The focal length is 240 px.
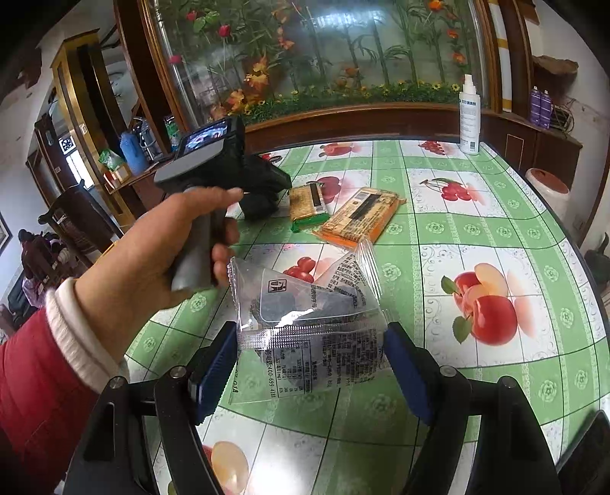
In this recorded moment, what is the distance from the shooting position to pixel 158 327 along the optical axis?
9.06 inches

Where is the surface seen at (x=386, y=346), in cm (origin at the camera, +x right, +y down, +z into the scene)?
(3.7, 4.2, 10.7)

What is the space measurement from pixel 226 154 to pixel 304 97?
1.128 m

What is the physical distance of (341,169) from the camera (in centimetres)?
39.3

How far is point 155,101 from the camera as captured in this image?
103.2 centimetres

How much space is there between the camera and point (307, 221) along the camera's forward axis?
0.922 ft

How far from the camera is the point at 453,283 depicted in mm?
187

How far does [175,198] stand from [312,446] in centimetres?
19.5

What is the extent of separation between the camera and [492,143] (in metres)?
0.823

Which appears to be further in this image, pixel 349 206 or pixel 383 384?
pixel 349 206

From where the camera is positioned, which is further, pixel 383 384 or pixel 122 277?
pixel 383 384

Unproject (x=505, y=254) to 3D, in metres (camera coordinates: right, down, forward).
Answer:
(0.211, -0.008, 0.190)

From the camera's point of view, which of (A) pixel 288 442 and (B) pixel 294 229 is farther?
(B) pixel 294 229

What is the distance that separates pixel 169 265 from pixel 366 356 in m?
0.142

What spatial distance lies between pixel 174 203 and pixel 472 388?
18.8cm

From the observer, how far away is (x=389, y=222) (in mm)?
267

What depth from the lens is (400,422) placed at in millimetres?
122

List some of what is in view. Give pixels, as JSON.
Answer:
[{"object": "clear snack pack", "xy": [305, 320]}]
